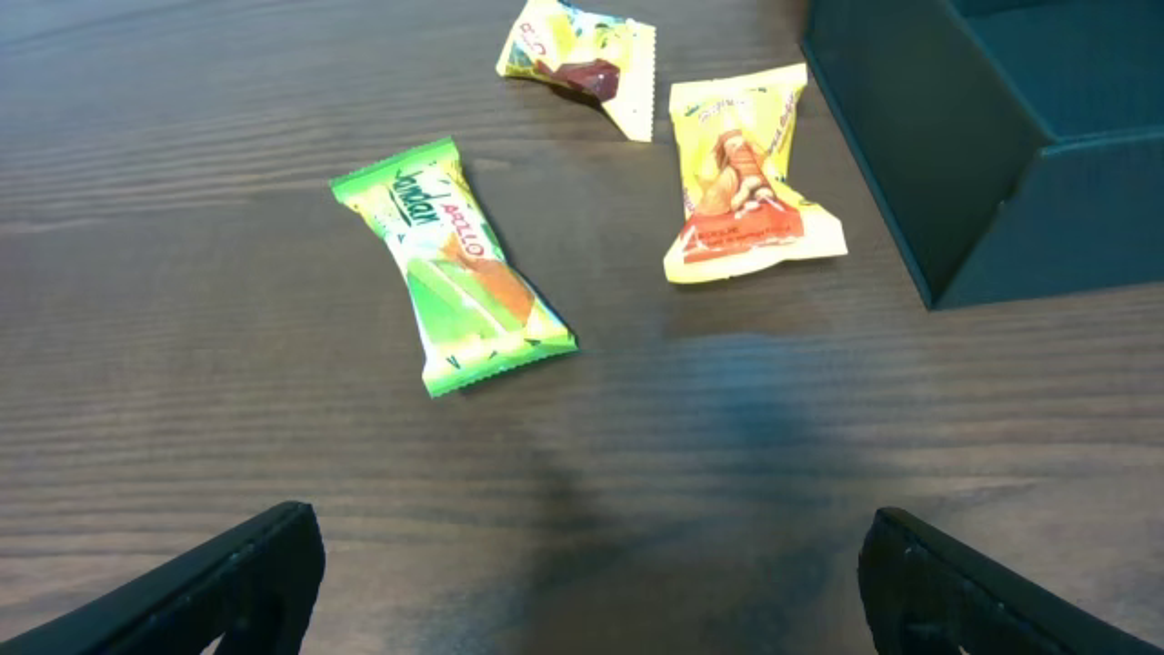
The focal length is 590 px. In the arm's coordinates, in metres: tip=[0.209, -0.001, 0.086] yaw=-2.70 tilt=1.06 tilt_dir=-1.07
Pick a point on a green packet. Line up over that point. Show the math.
Green packet: at (491, 328)
Spot straight below the gripper: (620, 628)
Error right in the image: about -0.042 m
Error up in the image: about 0.094 m
Image right, in the arm's axes = (cos(yaw), sin(yaw)) = (cos(-2.70), sin(-2.70)) = (-0.904, -0.427)
Image up, in the arm's axes = (-sin(yaw), cos(yaw)) = (0.427, -0.904)
Move = error right * image right + error up * image up = -0.042 * (-0.904, -0.427) + 0.094 * (0.427, -0.904) = (0.078, -0.067) m
Target = tip + move = (0.209, -0.001) + (0.078, -0.067) = (0.287, -0.068) m
Distance to move = sqrt(0.078^2 + (-0.067)^2) = 0.103 m
Already lined up (within 0.02 m)? 0.103 >= 0.02, so no
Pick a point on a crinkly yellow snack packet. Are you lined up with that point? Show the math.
Crinkly yellow snack packet: at (584, 51)
Spot straight below the gripper: (620, 628)
Error right in the image: about -0.008 m
Error up in the image: about 0.249 m
Image right, in the arm's axes = (cos(yaw), sin(yaw)) = (cos(-2.70), sin(-2.70)) = (-0.904, -0.427)
Image up, in the arm's axes = (-sin(yaw), cos(yaw)) = (0.427, -0.904)
Move = error right * image right + error up * image up = -0.008 * (-0.904, -0.427) + 0.249 * (0.427, -0.904) = (0.114, -0.222) m
Target = tip + move = (0.209, -0.001) + (0.114, -0.222) = (0.323, -0.223) m
Distance to move = sqrt(0.114^2 + (-0.222)^2) = 0.250 m
Lined up (within 0.02 m)? 0.250 >= 0.02, so no
